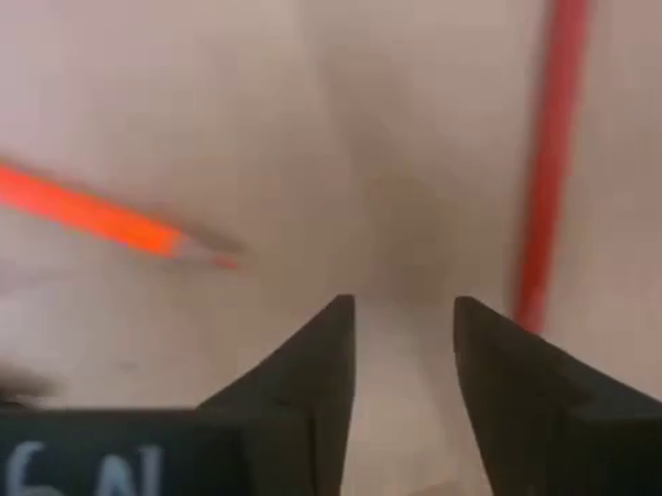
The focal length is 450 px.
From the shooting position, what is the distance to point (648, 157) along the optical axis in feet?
0.34

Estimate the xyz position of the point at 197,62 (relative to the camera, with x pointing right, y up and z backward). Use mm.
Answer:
(-28, 40, -98)

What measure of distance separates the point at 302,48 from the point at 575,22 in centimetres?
6.1

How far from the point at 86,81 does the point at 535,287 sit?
11.7 centimetres

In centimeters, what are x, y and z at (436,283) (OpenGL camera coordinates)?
(2.8, -0.9, -11.5)

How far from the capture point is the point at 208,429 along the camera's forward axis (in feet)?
0.12

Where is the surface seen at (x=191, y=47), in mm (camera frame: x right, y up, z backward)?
(-30, 43, -97)

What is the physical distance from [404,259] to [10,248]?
0.309 ft

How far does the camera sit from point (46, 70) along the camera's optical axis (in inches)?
3.89

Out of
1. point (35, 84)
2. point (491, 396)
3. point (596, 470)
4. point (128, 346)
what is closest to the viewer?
point (596, 470)

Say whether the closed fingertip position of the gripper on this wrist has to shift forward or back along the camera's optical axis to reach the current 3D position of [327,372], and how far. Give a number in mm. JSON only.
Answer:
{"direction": "back", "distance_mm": 40}

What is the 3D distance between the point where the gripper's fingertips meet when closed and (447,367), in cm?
2.5

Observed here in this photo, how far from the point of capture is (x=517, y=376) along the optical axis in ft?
0.23

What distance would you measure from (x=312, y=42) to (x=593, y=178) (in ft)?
0.25

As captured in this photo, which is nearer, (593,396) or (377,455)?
(593,396)

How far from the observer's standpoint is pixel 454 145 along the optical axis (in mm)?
104

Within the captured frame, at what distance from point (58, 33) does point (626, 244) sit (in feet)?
0.47

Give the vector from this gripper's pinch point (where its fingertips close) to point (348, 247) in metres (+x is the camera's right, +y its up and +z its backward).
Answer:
(-0.015, 0.018, -0.004)

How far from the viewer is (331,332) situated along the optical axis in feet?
0.27

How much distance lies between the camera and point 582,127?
0.10 meters

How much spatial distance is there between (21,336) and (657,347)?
17.2 centimetres

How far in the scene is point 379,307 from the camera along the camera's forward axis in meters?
0.12

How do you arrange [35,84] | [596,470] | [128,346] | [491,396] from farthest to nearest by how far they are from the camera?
1. [128,346]
2. [35,84]
3. [491,396]
4. [596,470]

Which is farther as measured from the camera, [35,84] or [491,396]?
[35,84]

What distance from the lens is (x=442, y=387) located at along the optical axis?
0.12m

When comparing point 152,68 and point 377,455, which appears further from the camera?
point 377,455

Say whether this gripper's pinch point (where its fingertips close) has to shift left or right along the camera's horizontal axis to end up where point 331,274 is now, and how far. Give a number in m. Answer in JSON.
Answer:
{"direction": "left", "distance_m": 0.019}
